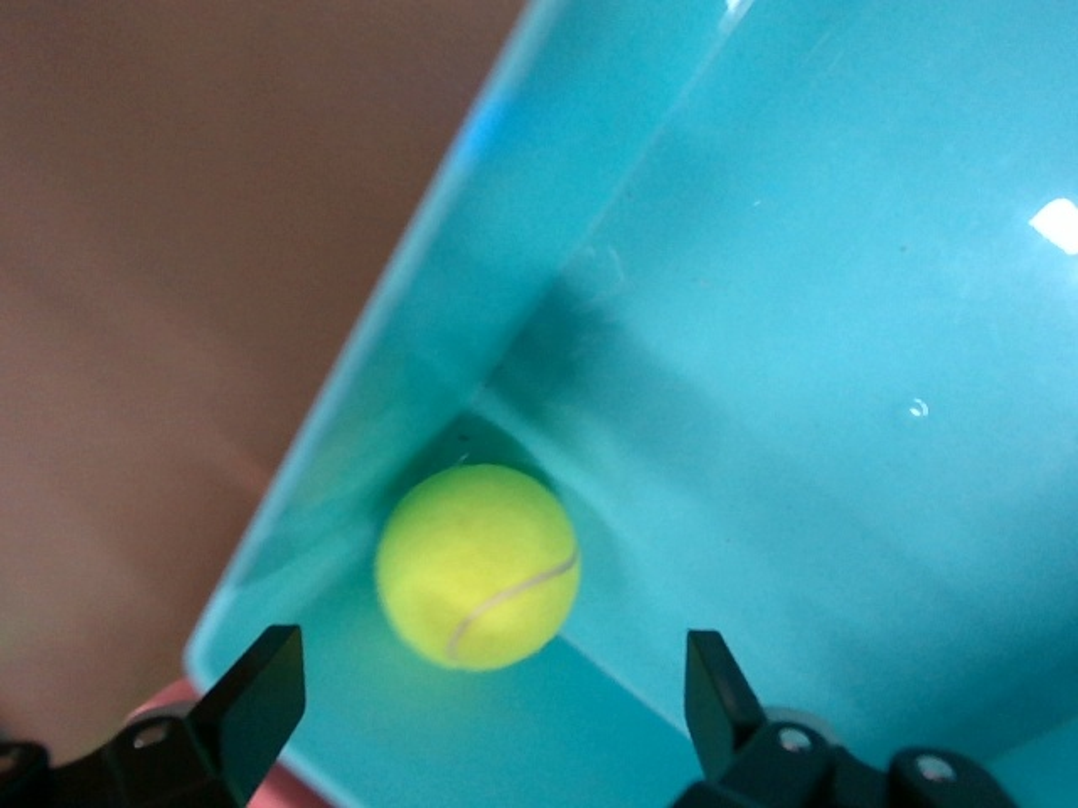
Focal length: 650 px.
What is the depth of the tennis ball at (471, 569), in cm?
22.3
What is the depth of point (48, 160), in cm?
29.5
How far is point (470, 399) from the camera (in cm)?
25.8
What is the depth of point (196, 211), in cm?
28.1
